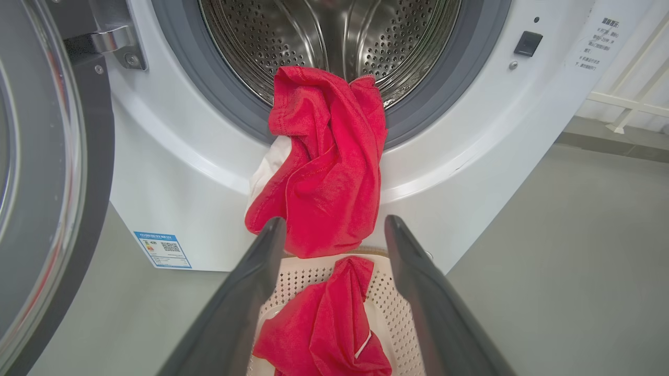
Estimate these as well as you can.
1. Check if the spot at (359,159) is closer to camera than the spot at (149,329). Write 1 for yes and 0 for no.
1
2. Work out how far the hanging clothes at (324,167) is from the camera's viewpoint. A rough figure will do.
roughly 0.28 metres
3. Estimate depth: the spot at (160,305). A rough figure will do.
roughly 0.46 metres
